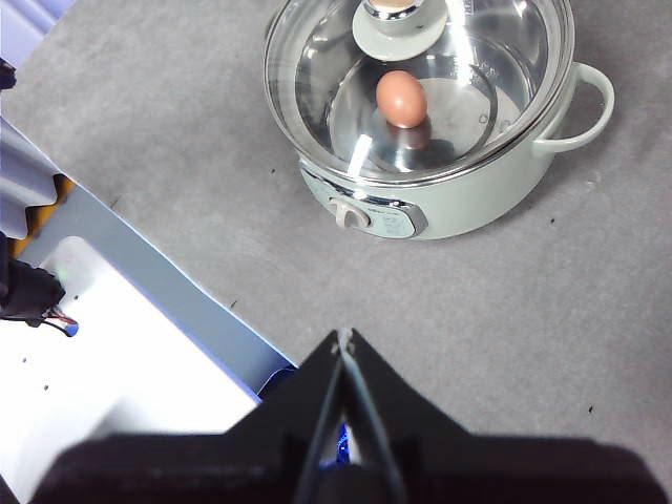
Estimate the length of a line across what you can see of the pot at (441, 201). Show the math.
Physical span ≈ 25.0 cm
Opposite edges: (275, 120), (609, 120)
Apparent span = 609 - 275 = 334 px
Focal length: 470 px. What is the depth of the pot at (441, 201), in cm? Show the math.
Distance from the camera = focal length * physical span / apparent span = 470 * 25.0 / 334 = 35.2 cm
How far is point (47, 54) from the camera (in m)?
0.713
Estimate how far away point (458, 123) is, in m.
0.456
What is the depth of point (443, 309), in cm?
44.5
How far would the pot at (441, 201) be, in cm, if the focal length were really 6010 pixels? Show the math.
Distance from the camera = focal length * physical span / apparent span = 6010 * 25.0 / 334 = 449.9 cm
